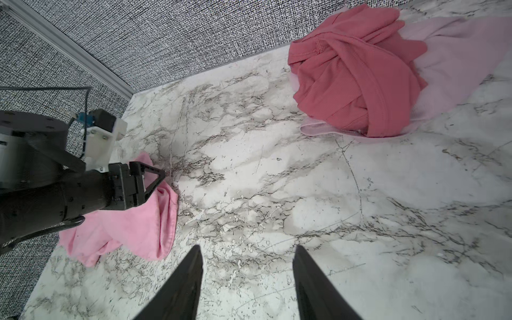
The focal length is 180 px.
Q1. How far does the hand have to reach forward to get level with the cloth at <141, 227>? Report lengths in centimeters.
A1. Roughly 19.4 centimeters.

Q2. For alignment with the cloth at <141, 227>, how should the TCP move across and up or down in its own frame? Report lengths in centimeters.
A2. You'd move 20.7 centimeters left and 19.1 centimeters down.

